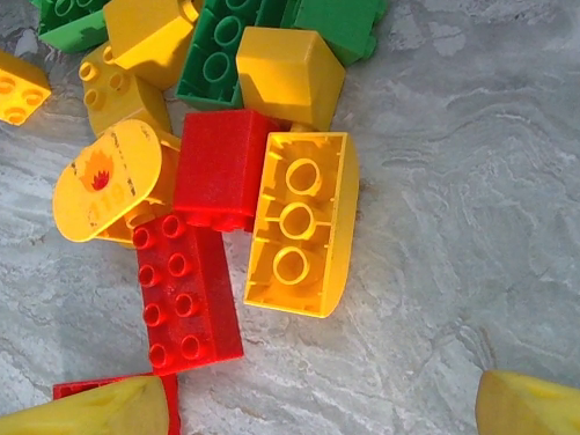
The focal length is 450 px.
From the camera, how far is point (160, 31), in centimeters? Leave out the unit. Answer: 19.5
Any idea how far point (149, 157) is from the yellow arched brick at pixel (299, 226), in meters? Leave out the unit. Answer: 0.068
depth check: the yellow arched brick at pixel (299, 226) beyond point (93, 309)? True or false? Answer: false
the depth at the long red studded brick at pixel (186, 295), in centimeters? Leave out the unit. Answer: 17.6
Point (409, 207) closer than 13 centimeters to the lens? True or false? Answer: false
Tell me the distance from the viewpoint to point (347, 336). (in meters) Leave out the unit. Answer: 0.168
